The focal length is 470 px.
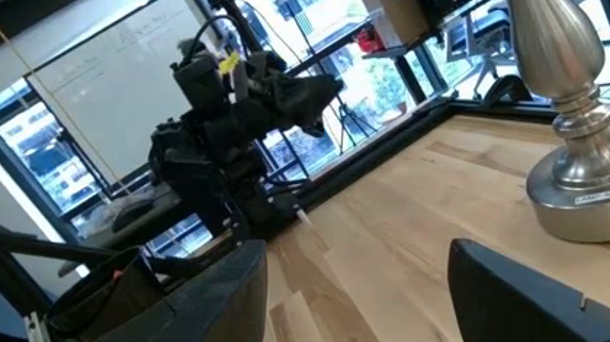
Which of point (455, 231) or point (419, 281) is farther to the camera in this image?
point (455, 231)

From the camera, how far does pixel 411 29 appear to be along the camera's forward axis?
2.47 metres

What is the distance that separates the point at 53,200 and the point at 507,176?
386.6cm

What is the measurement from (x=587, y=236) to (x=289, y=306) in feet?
1.02

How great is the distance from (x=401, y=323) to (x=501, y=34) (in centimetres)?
366.8

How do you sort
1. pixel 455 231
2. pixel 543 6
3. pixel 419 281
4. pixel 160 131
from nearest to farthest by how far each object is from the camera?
pixel 543 6, pixel 419 281, pixel 455 231, pixel 160 131

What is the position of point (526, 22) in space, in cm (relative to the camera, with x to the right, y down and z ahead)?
(16.2, -10.8, 33.8)

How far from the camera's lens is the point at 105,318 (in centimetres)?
58.8

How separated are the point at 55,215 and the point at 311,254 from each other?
3.60 metres

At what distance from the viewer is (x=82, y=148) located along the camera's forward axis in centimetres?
353.0

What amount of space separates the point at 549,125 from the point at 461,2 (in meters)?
2.06

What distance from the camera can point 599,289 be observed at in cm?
31.2

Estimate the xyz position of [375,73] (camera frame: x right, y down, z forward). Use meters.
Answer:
(0.561, -0.772, 3.715)

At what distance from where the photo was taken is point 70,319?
1.938ft

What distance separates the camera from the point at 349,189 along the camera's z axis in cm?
76.2

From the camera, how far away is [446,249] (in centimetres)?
45.5

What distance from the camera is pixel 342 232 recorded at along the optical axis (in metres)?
0.63

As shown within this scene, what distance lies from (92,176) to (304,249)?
3381mm

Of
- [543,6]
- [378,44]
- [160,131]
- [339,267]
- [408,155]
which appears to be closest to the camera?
[543,6]

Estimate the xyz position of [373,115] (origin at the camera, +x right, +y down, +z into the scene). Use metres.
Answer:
(0.560, -0.448, 3.782)

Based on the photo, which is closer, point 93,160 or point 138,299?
point 138,299

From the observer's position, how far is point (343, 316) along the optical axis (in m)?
0.45

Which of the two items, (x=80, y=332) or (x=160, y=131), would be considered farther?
(x=160, y=131)
